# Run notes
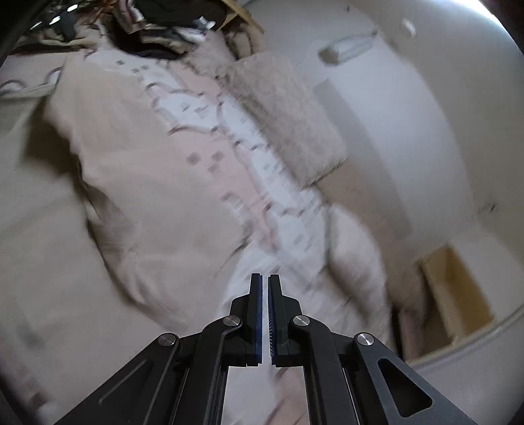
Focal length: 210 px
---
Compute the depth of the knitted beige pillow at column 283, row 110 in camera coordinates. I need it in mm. 815 millimetres
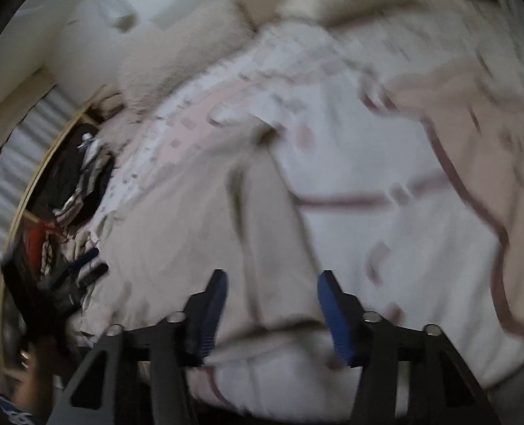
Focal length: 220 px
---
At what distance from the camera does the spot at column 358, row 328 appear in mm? 66 millimetres
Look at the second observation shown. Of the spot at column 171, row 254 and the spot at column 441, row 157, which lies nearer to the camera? the spot at column 441, row 157
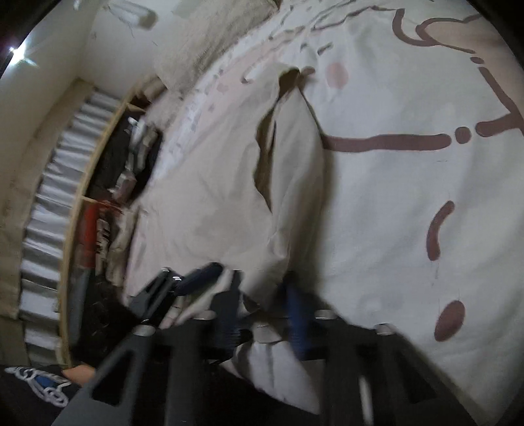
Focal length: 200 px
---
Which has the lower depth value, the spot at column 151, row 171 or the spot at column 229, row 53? the spot at column 229, row 53
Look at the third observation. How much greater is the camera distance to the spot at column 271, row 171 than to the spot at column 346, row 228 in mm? 59 millimetres
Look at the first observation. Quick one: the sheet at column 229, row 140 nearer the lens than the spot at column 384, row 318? yes
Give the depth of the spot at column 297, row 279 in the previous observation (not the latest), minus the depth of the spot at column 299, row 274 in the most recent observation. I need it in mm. 46 millimetres
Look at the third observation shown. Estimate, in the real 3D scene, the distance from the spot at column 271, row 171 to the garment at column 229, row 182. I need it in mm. 65 millimetres
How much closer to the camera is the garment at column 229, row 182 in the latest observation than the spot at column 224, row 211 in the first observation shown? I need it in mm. 202 millimetres
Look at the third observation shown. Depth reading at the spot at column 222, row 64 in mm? 502 millimetres
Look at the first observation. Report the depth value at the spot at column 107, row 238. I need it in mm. 206 millimetres
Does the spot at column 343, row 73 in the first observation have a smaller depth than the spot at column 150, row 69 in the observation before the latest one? no
